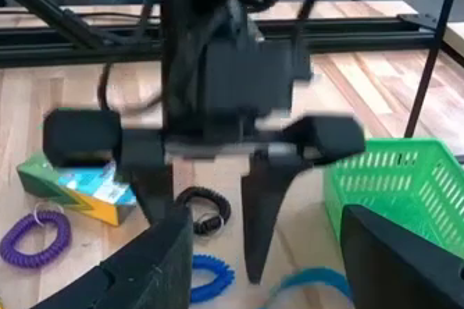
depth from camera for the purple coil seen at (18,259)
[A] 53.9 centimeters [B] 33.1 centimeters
B
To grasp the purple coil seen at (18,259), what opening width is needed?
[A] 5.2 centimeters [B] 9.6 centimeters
A
